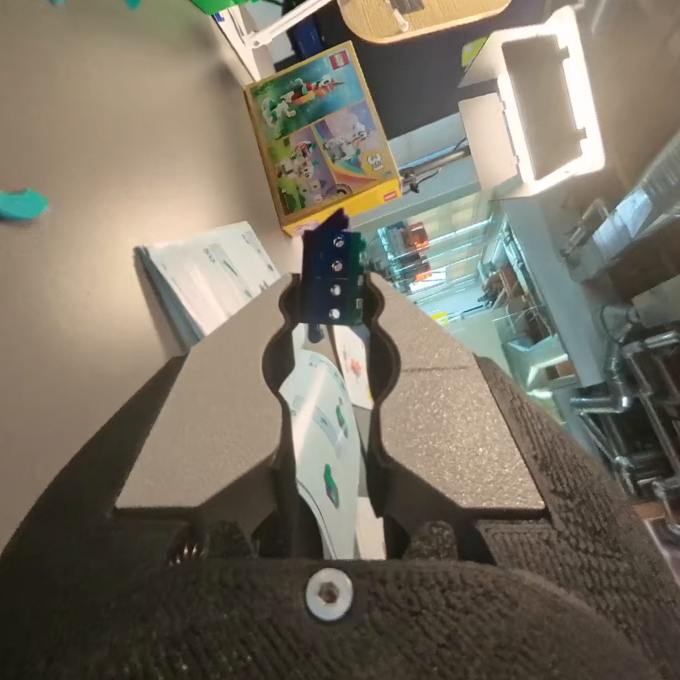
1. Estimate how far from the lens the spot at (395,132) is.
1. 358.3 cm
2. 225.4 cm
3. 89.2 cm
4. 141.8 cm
2. 225.4 cm
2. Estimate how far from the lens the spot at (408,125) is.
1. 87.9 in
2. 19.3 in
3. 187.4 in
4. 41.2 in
1. 87.9 in
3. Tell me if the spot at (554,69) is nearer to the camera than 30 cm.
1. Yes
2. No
2. No
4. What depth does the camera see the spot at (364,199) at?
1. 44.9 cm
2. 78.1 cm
1. 44.9 cm
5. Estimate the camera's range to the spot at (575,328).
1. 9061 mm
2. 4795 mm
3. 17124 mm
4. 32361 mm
2. 4795 mm
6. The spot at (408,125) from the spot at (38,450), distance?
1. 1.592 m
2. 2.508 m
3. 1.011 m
2. 2.508 m
